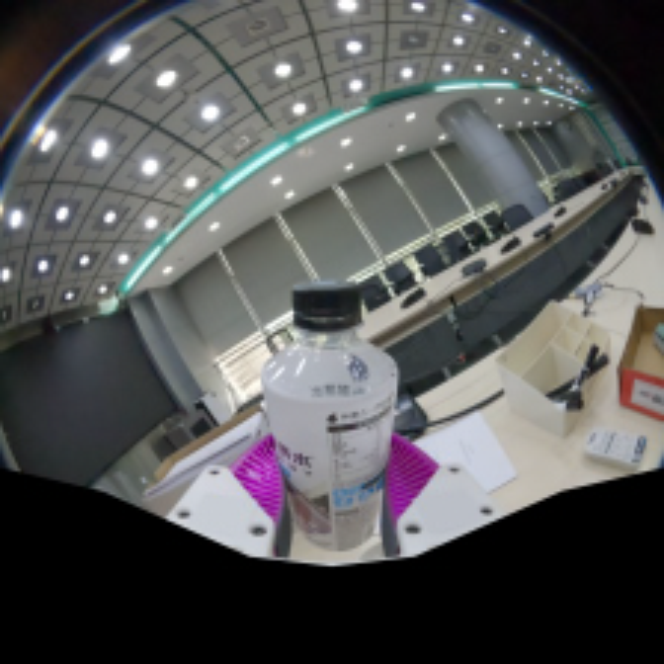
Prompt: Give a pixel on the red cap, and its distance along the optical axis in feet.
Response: I'd need a view that shows the red cap, and this one doesn't.

